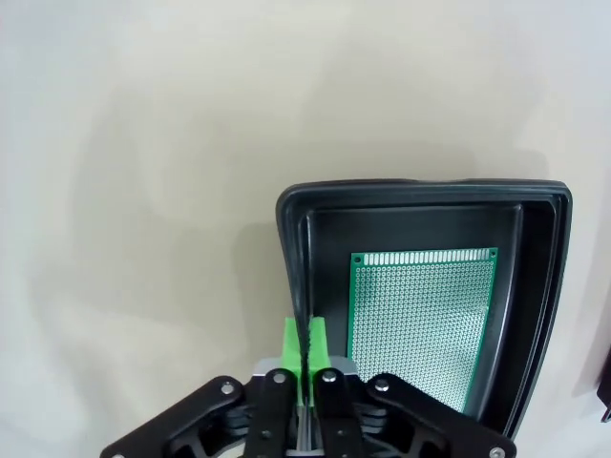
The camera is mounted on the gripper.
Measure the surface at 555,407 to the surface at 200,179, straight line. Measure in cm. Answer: ~30.9 centimeters
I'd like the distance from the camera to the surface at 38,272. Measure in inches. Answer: About 6.0 inches from the camera.
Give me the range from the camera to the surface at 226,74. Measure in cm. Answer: Approximately 13.8 centimeters.
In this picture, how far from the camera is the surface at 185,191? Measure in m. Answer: The surface at 185,191 sits about 0.149 meters away.
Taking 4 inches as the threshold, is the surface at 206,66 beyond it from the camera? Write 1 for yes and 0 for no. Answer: 1
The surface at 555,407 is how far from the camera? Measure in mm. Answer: It's roughly 202 millimeters from the lens.
